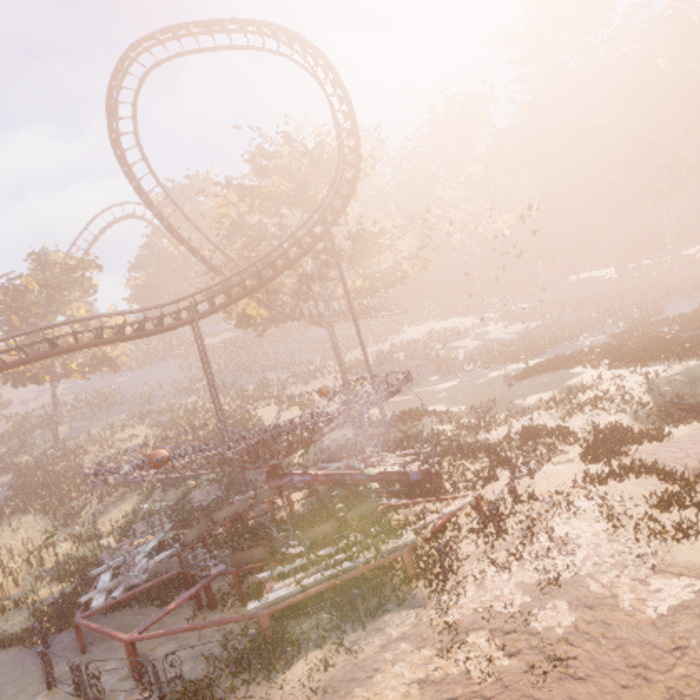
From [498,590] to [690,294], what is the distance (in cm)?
4774

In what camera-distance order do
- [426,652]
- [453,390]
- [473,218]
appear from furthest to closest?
[473,218] → [453,390] → [426,652]

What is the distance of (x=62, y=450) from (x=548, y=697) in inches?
1805

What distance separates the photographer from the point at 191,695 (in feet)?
34.3

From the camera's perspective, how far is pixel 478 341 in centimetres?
5048

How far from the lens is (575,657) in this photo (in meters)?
7.70

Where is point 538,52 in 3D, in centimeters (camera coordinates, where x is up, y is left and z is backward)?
(3788, -2412, -6526)

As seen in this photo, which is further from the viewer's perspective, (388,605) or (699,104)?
(699,104)

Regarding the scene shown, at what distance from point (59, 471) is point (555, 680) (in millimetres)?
39340

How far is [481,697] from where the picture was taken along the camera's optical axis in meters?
7.59

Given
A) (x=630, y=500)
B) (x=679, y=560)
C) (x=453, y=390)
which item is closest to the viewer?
(x=679, y=560)

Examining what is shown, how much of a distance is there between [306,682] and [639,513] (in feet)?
25.8

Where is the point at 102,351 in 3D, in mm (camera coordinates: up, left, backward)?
(-35, 18988, -42409)

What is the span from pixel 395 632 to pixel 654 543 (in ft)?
17.8

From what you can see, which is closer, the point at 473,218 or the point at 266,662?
the point at 266,662

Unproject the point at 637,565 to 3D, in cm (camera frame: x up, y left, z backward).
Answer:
(-401, -539, -990)

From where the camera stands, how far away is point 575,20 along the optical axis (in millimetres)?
61683

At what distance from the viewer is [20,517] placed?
31970 mm

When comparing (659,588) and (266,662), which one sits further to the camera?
(266,662)

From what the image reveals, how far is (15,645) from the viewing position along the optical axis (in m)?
15.7

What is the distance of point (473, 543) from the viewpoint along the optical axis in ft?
41.0

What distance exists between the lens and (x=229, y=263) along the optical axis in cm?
3827

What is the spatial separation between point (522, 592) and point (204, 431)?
32.7 meters
